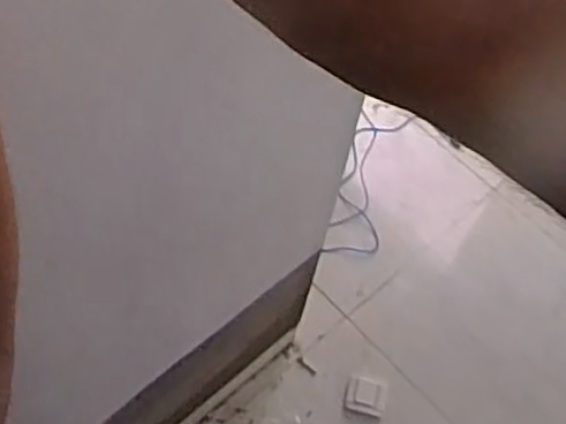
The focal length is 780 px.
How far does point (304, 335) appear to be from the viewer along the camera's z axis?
1692mm

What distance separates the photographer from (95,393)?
93.2 cm

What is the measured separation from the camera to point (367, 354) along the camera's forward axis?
1.74 meters

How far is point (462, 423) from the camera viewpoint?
1.70m

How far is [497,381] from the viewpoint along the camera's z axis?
5.429ft

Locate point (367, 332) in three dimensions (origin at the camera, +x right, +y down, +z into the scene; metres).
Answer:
(0.193, 0.278, 1.819)

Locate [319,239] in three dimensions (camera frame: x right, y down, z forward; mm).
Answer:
(56, 42, 1208)

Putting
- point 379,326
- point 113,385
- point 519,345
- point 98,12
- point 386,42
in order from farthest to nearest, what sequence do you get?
point 379,326
point 519,345
point 113,385
point 98,12
point 386,42

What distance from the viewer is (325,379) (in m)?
1.67

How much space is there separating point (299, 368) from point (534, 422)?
482 mm

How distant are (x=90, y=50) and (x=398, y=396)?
1401mm

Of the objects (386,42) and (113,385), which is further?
(113,385)

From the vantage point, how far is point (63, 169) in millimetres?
574

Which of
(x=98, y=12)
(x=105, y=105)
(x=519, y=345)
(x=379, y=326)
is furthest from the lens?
(x=379, y=326)

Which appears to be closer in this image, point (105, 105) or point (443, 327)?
point (105, 105)

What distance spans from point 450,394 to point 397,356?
13.8 centimetres

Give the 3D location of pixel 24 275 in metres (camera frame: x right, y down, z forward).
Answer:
(-0.202, 0.050, 0.601)

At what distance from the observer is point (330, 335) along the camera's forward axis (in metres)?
1.71

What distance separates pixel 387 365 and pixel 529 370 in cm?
30.3

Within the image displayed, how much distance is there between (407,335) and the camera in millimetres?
1773

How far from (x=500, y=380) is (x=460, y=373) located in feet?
0.29

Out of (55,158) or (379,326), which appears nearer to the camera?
(55,158)

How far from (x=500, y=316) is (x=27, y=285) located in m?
1.22
